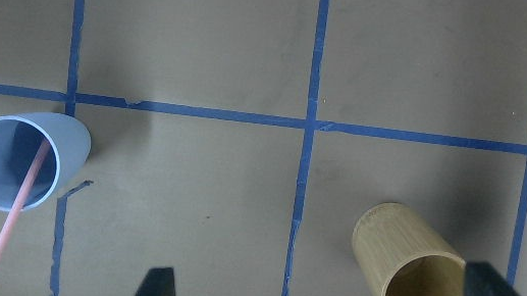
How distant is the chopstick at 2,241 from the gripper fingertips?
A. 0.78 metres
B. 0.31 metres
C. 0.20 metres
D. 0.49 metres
B.

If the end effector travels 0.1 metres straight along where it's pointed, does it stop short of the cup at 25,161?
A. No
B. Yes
B.

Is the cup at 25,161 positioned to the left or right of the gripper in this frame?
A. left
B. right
A.

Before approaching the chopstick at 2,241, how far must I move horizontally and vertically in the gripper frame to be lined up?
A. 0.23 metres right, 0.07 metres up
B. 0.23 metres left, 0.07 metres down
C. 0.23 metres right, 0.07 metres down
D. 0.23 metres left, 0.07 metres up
B.

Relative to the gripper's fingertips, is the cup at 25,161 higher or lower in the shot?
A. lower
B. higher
B.

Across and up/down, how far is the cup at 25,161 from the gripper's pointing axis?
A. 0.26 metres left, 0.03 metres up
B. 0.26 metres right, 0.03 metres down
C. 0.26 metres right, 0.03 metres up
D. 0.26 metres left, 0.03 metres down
D.

